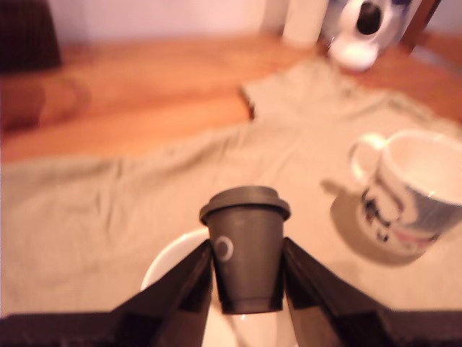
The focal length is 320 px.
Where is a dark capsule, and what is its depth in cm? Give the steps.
Position in the image: (245, 249)
Endpoints: (245, 186), (245, 314)
Apparent size = 314 - 186 = 128 px
True size ≈ 4.3 cm
Distance = focal length * true size / apparent size = 320 * 4.3 / 128 = 10.8 cm
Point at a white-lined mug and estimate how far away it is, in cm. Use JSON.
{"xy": [406, 195], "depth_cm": 24.4}
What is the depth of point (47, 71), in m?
0.45
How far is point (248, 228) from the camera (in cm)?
11.3
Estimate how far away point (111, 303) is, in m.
0.22
